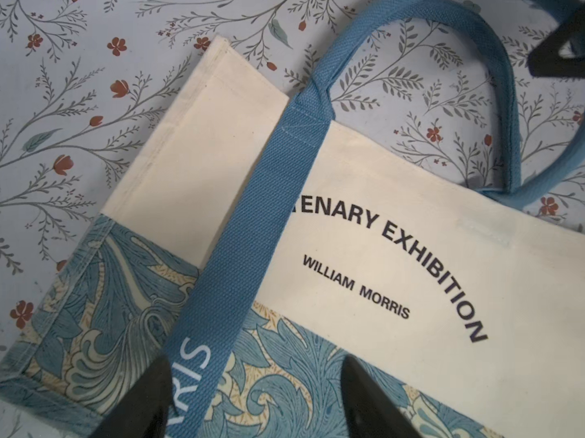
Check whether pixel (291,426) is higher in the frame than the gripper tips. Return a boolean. False
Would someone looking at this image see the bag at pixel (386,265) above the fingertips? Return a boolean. True
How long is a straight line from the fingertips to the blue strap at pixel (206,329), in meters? 0.075 m
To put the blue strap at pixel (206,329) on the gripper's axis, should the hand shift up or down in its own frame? Down
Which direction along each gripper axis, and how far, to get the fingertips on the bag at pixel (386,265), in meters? Right by 0.092 m / down by 0.029 m / forward by 0.094 m
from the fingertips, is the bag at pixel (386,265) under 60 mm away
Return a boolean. False
